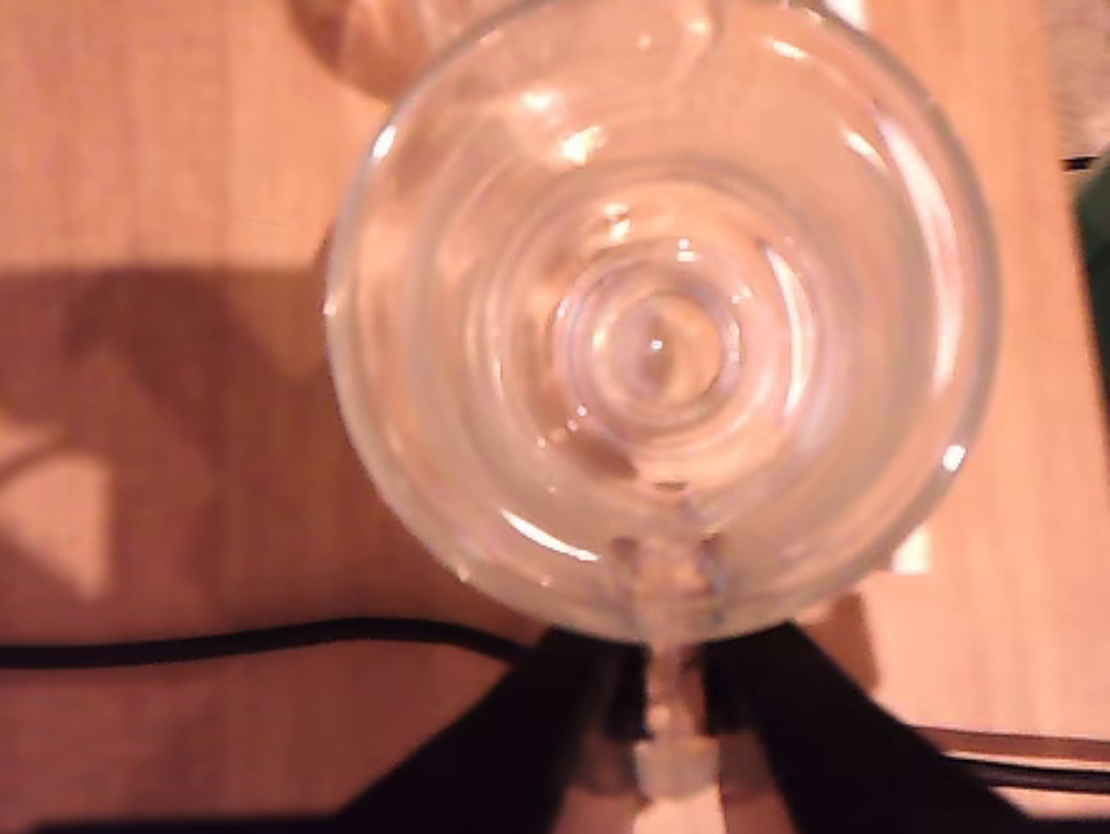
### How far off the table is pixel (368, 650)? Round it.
0 inches.

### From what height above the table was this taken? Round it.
9 inches.

